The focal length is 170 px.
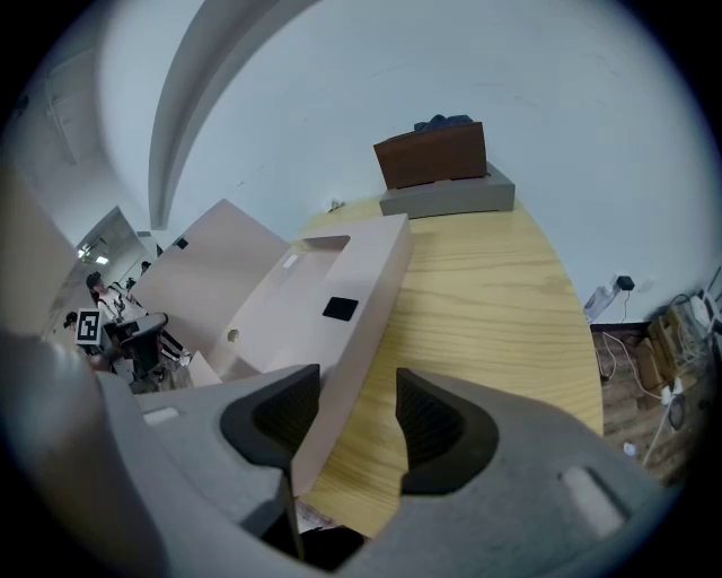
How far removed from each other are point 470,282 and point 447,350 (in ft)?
0.282

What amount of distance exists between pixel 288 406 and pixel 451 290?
18.5 cm

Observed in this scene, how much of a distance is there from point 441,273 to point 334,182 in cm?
46.1

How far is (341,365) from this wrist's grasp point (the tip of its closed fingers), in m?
0.007

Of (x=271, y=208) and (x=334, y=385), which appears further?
(x=271, y=208)

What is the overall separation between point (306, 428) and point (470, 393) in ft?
0.284

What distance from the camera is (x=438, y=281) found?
0.196 m

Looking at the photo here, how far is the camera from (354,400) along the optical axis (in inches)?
5.39

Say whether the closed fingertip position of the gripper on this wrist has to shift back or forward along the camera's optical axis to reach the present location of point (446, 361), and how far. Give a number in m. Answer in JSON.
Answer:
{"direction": "forward", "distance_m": 0.029}

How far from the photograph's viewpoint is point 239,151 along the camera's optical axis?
464mm

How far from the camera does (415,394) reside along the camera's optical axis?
72 millimetres

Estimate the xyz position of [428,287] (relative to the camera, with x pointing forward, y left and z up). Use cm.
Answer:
(19.6, -8.0, -0.2)

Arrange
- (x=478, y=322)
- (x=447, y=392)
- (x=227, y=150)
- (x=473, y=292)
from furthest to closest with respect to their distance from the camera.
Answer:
(x=227, y=150) > (x=473, y=292) > (x=478, y=322) > (x=447, y=392)

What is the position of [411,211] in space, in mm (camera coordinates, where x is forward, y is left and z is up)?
(303, -95, 142)

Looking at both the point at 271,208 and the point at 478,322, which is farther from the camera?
the point at 271,208

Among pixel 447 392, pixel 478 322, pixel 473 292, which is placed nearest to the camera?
pixel 447 392

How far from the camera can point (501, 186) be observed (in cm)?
20.7

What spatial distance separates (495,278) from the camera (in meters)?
0.166

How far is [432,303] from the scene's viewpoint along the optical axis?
0.180 m

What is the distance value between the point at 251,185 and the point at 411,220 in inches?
27.26

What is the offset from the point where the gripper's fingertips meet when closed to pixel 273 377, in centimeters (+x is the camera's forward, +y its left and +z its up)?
(-3.6, 3.5, 0.9)

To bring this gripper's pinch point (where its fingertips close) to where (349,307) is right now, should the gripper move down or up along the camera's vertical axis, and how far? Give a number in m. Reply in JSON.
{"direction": "up", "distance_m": 0.037}

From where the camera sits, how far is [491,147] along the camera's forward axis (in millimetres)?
265

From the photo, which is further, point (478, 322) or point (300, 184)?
point (300, 184)

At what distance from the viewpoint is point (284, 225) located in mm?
715

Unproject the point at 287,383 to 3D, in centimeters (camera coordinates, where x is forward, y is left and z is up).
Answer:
(6.8, 3.4, -4.5)

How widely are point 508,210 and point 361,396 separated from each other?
35.4 centimetres
